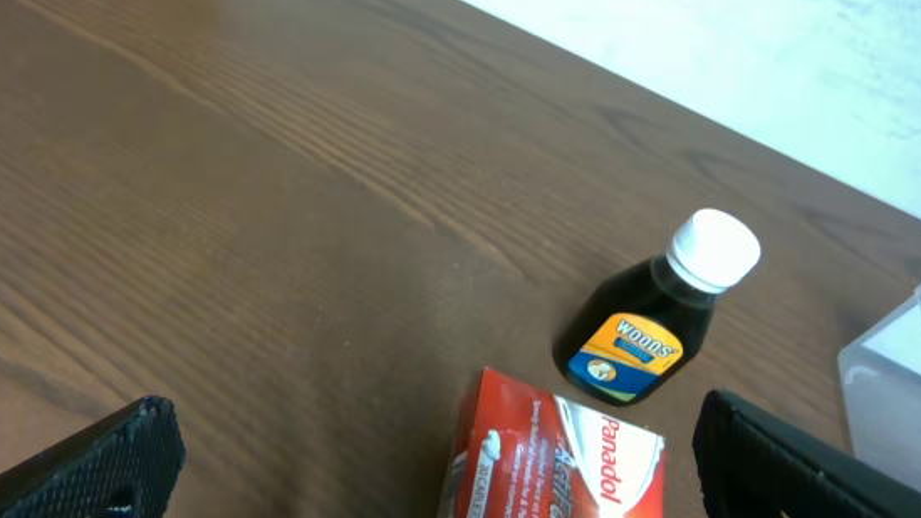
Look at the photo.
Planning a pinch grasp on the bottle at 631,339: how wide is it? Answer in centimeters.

roughly 4.7 cm

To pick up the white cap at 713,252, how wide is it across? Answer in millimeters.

roughly 31 mm

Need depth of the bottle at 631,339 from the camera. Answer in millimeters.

roughly 248 mm

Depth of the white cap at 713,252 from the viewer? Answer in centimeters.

roughly 21.3 cm

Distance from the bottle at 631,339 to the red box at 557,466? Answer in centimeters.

roughly 6.9 cm

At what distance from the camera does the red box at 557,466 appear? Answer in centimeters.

roughly 21.4 cm

